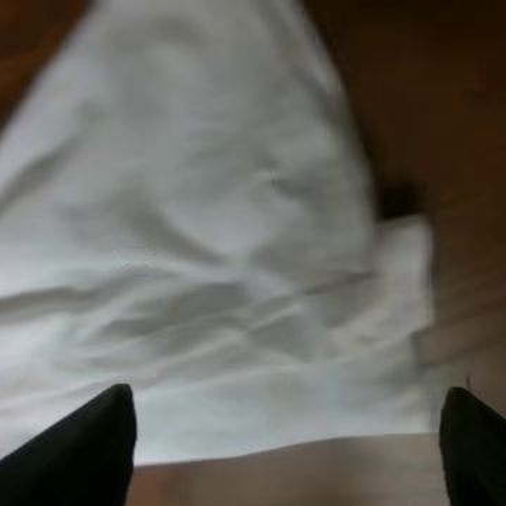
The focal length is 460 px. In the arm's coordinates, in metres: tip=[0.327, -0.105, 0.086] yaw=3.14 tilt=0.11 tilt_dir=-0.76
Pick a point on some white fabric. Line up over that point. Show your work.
White fabric: at (155, 253)
Going straight down, the gripper lands at: (310, 255)
Gap right in the picture ≈ -0.066 m
Gap up in the picture ≈ -0.002 m
Picture right, in the arm's axes = (cos(yaw), sin(yaw)) = (cos(3.14), sin(3.14)) = (-1.000, 0.002)
Picture up, in the arm's axes = (-sin(yaw), cos(yaw)) = (-0.002, -1.000)
Move = gap right * picture right + gap up * picture up = -0.066 * (-1.000, 0.002) + (-0.002) * (-0.002, -1.000) = (0.066, 0.002) m
Goal = tip + move = (0.327, -0.105) + (0.066, 0.002) = (0.393, -0.103) m
Length of the move = sqrt(0.066^2 + 0.002^2) = 0.066 m
Lined up to begin with (within 0.02 m)? 0.066 >= 0.02, so no
